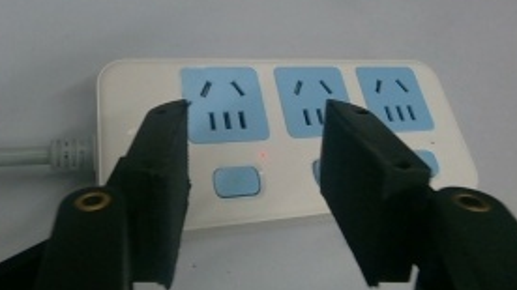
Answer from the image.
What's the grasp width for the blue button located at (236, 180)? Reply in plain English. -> The blue button located at (236, 180) is approximately 11 mm in width.
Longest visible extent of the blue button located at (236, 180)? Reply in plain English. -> In real life, the blue button located at (236, 180) is about 18 mm long.
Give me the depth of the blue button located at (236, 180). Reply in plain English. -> The z-distance from the camera to the blue button located at (236, 180) is 155 mm.
